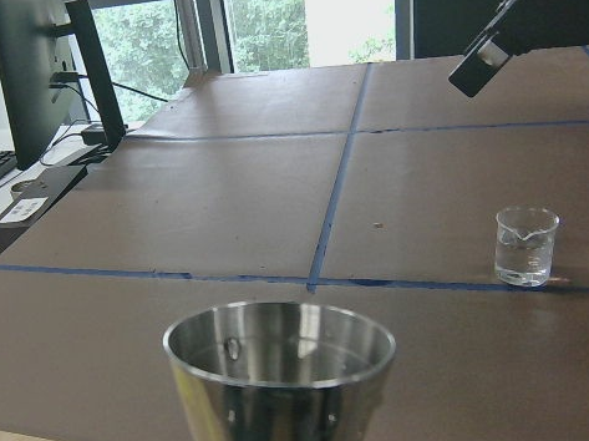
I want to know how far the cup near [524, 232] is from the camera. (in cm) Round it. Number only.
52
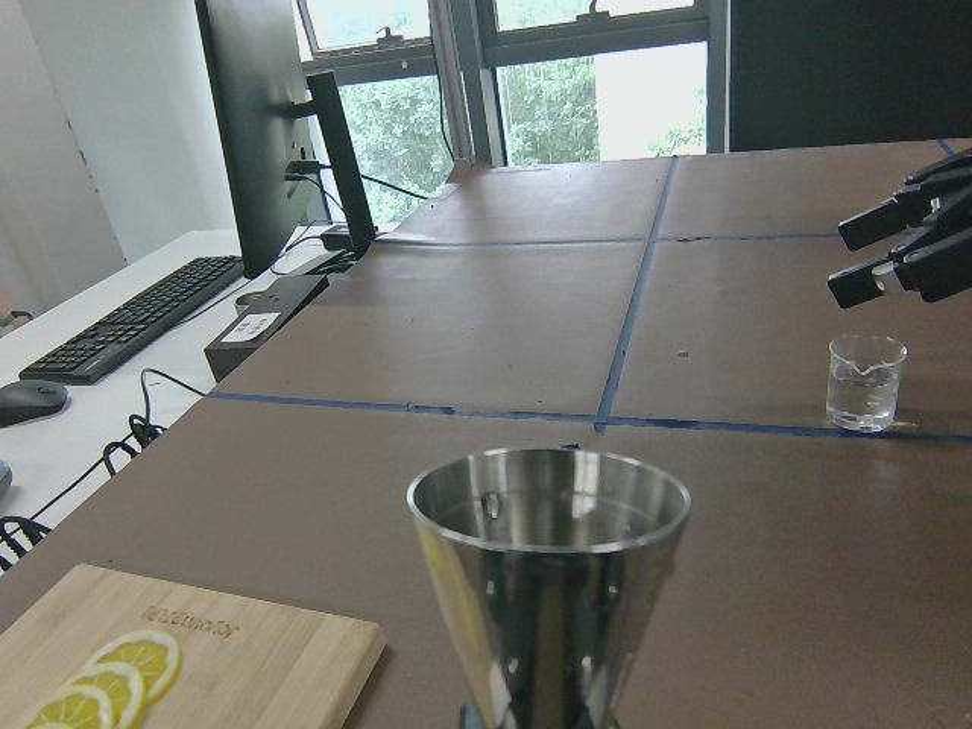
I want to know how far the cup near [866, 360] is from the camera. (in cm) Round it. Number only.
51
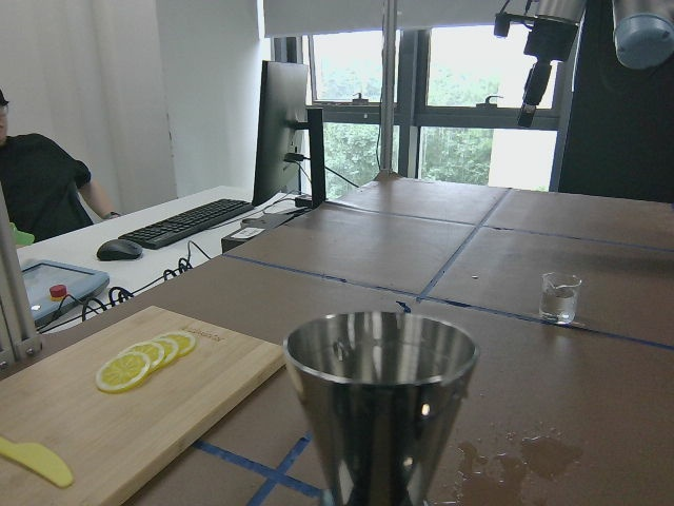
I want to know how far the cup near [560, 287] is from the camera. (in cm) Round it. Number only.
66
